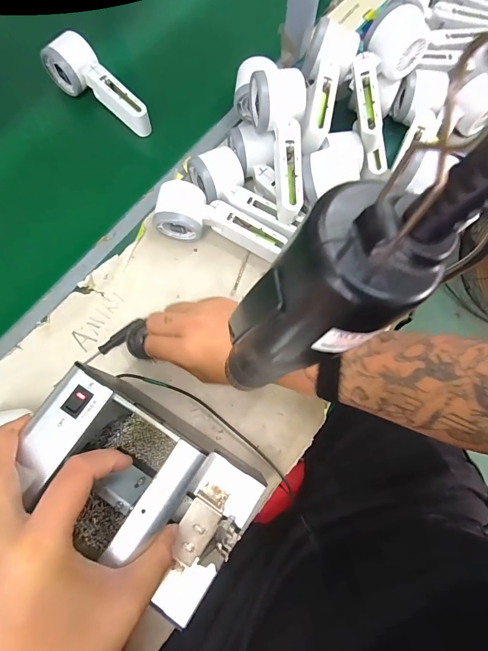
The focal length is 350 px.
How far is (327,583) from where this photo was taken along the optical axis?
12.47 inches

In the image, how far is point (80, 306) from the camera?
16.51 inches

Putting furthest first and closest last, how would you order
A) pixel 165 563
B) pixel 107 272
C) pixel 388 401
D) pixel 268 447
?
pixel 107 272, pixel 268 447, pixel 388 401, pixel 165 563

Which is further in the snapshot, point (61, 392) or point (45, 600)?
point (61, 392)

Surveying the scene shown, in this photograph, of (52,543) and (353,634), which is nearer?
(52,543)

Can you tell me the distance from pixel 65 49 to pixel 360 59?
0.39m

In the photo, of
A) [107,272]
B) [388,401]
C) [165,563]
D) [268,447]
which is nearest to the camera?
[165,563]

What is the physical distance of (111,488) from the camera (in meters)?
0.25

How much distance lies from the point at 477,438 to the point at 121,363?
352 mm

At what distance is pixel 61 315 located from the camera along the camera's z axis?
41.7 centimetres

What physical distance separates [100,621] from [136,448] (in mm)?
134

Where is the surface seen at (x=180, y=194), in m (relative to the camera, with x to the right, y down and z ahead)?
(-0.076, -0.156, 0.414)

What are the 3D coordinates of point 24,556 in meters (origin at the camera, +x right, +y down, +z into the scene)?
(-0.112, 0.117, 0.177)

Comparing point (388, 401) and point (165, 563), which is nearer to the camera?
point (165, 563)

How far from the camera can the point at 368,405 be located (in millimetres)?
295

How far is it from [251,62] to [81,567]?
55.8 centimetres

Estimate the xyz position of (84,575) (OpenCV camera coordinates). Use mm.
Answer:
(-87, 136, 189)

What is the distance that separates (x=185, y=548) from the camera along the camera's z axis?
0.865 ft

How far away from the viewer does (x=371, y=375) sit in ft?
0.94

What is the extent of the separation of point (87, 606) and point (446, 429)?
26.2 centimetres

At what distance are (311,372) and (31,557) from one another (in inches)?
8.83

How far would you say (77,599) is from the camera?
0.592ft

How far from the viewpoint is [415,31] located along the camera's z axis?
0.46 m
